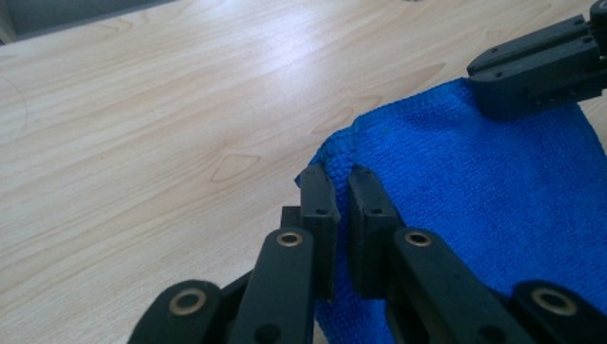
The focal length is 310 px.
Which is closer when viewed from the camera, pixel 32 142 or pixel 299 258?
pixel 299 258

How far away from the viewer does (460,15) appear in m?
0.292

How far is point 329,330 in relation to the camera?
9.0 centimetres

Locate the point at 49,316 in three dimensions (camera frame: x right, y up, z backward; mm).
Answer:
(-109, -61, -132)

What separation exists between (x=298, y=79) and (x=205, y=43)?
0.082 metres

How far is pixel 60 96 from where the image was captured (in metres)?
0.201

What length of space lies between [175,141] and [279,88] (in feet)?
0.261

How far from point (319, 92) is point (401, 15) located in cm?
13.4

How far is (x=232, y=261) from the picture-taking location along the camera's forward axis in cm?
15.0

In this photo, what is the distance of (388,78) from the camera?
9.17 inches

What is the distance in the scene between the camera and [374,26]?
27.1cm

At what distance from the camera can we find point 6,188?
163 millimetres

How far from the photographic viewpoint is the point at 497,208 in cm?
12.0

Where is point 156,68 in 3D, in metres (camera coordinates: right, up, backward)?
(-0.106, 0.075, -0.222)

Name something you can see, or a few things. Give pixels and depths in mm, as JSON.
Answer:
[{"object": "cloth", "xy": [458, 178], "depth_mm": 119}]

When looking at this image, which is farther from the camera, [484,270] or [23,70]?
[23,70]

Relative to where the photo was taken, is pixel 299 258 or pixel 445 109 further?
pixel 445 109

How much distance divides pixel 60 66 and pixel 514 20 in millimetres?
386
